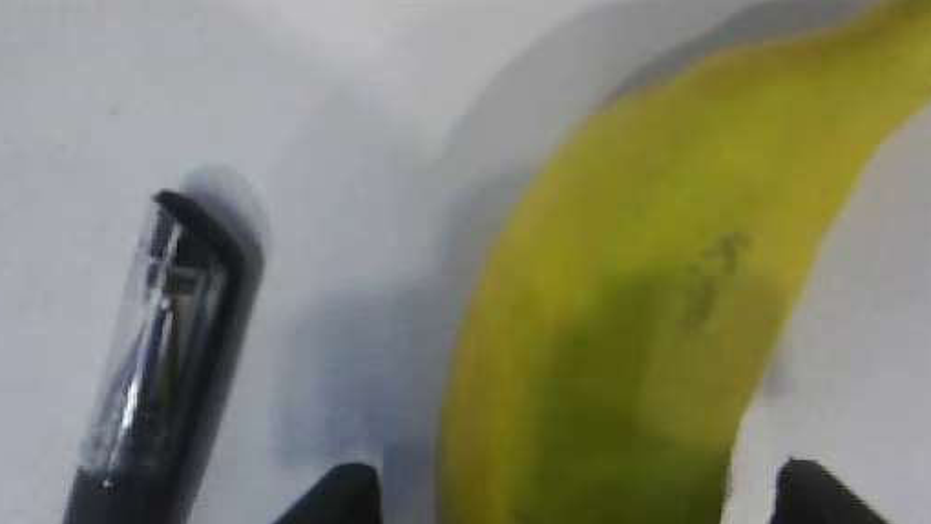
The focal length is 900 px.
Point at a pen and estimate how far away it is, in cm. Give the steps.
Position in the image: (187, 272)
Opposite edges: (87, 434), (185, 461)
Apparent size = sqrt((185 - 87)**2 + (461 - 434)**2) = 102 px
True size ~ 1.3 cm
Depth = focal length * true size / apparent size = 900 * 1.3 / 102 = 11.5 cm
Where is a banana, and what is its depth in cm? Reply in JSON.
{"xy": [645, 272], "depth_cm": 9.6}
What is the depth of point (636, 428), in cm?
9.4
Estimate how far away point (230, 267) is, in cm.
11.8
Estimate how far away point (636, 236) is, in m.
0.10
